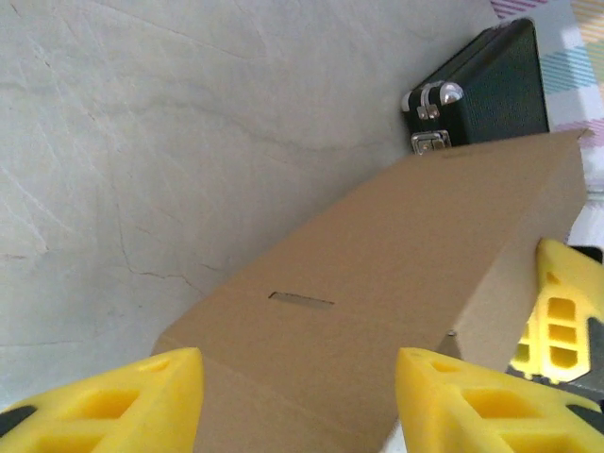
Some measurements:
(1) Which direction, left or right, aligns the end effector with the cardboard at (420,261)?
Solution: Right.
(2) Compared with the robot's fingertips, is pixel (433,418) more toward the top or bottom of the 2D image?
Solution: Bottom.
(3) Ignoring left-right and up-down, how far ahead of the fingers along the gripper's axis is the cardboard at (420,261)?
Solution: 6.8cm.
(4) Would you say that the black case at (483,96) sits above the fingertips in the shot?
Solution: Yes.
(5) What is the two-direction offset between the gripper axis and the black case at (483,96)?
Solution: 18.7cm to the right / 2.9cm up.
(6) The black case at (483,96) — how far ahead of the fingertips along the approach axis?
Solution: 31.9cm.
